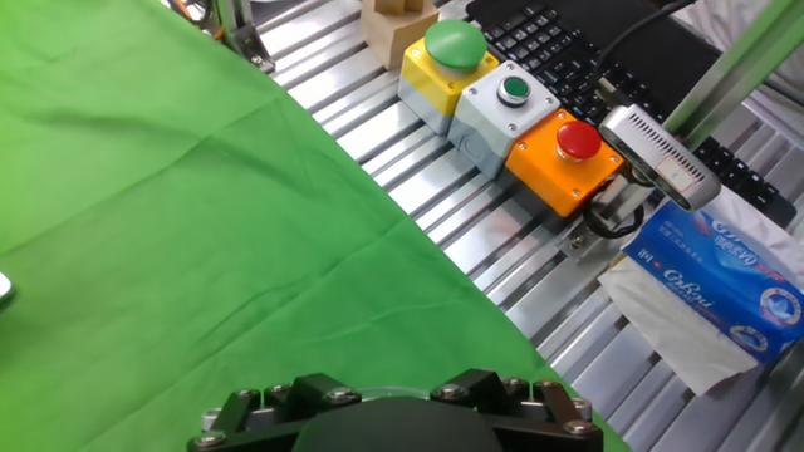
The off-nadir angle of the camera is 28°.
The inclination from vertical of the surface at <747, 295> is 79°.
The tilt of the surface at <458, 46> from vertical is 84°.
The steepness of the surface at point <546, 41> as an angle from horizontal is 1°.
